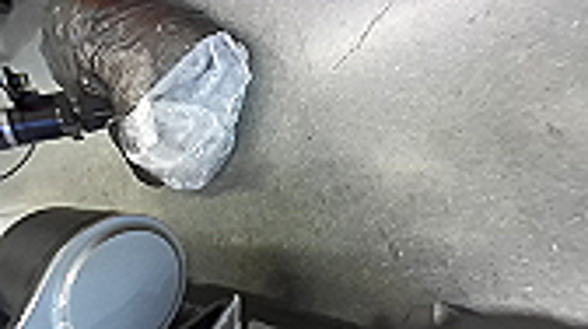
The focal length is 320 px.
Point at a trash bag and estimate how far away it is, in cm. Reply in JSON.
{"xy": [138, 50], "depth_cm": 44.8}
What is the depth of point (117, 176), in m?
0.81
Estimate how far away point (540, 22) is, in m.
0.31
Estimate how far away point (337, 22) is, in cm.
42.8
